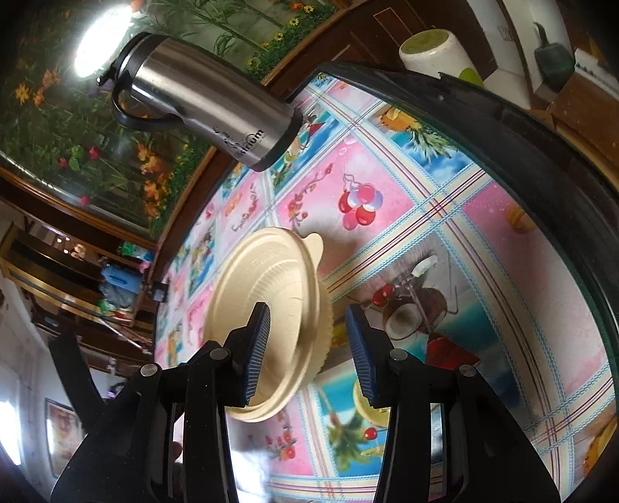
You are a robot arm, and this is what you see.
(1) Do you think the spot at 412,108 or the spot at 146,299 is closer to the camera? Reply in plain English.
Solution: Between the spot at 412,108 and the spot at 146,299, the one that comes first in depth is the spot at 412,108.
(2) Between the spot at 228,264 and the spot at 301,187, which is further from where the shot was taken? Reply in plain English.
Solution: Of the spot at 301,187 and the spot at 228,264, the one farther from the camera is the spot at 301,187.
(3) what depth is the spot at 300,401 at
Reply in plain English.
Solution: The spot at 300,401 sits 157 mm from the camera.
